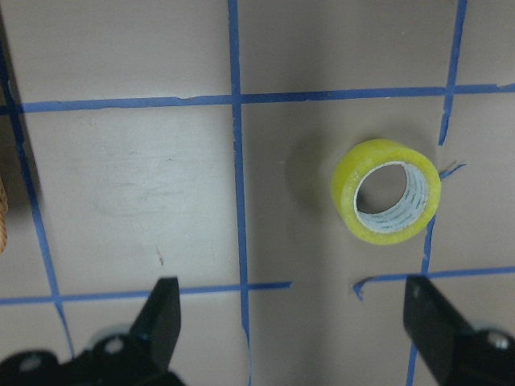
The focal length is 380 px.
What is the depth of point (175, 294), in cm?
13.6
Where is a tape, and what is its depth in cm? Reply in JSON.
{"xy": [394, 225], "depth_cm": 43.2}
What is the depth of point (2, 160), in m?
0.413
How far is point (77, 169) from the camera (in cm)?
42.2
